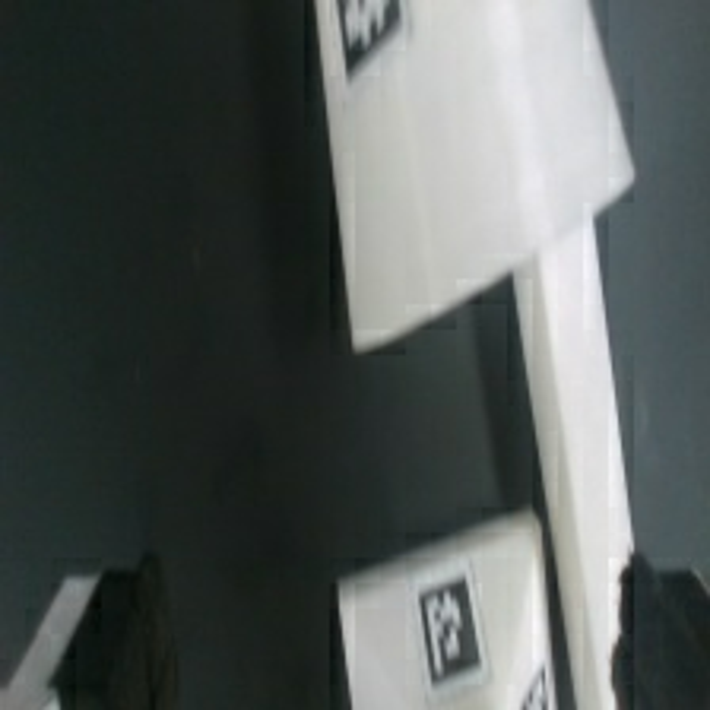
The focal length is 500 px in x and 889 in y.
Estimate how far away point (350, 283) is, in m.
0.155
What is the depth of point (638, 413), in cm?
21.9
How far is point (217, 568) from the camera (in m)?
0.215
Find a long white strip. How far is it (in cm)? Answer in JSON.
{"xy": [559, 302], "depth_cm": 18.0}
